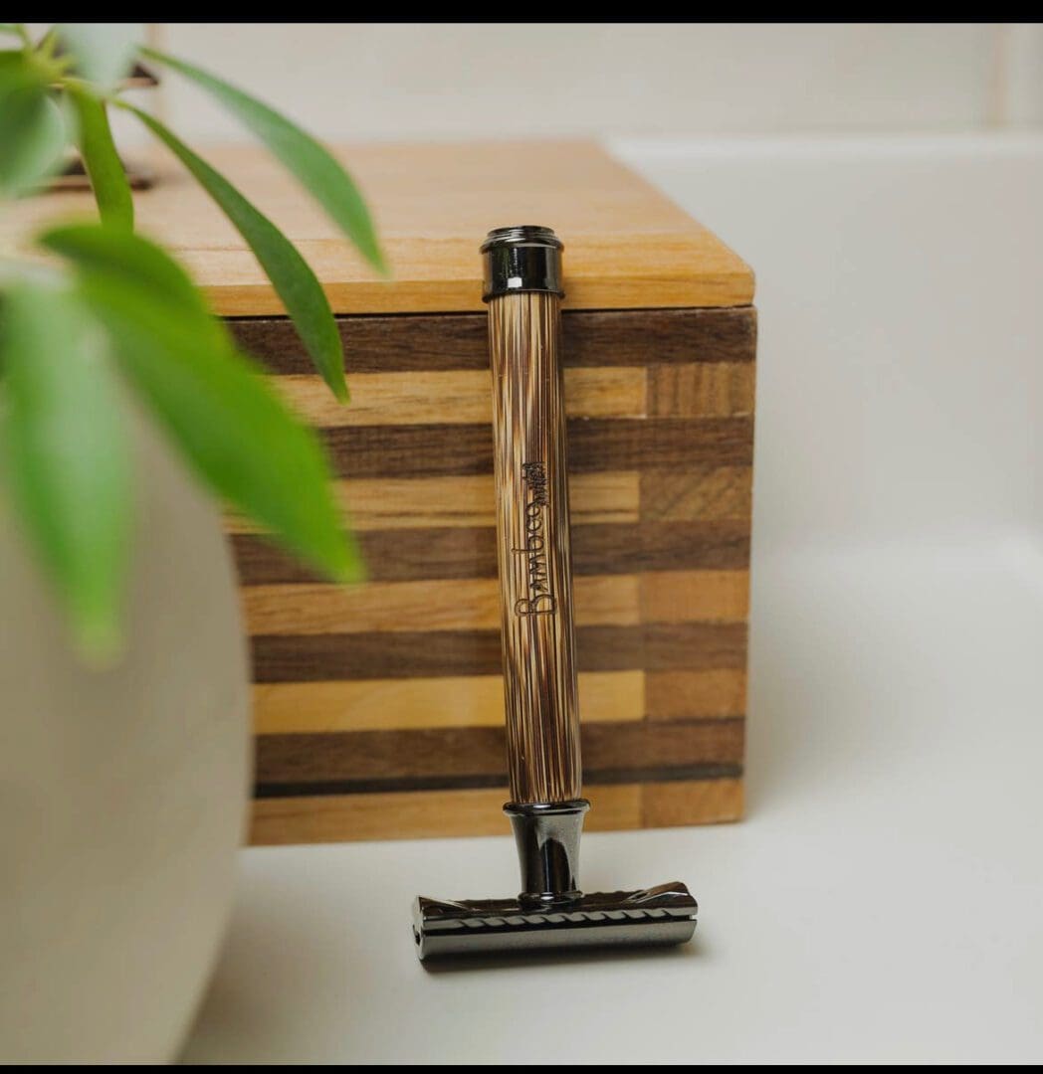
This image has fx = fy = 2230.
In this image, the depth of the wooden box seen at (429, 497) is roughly 37.0 cm.
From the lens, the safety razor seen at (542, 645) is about 33.8 cm away.
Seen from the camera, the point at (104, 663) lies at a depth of 25.6 cm.
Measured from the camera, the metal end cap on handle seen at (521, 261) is 34.4 cm away.
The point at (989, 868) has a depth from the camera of 36.0 cm.
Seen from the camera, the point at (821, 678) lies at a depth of 44.7 cm.
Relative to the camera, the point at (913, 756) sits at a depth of 40.2 cm.
